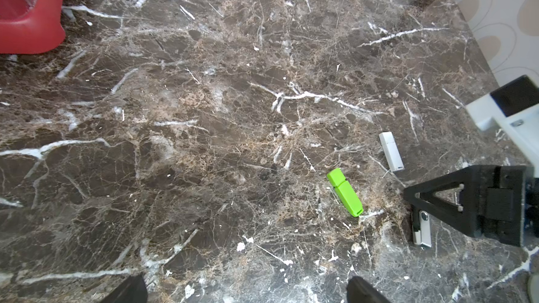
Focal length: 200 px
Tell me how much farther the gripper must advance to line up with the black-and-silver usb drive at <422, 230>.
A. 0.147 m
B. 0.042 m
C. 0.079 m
A
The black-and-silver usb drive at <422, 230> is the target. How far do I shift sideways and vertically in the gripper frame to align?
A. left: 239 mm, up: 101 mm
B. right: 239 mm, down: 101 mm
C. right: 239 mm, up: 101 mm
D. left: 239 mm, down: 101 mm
B
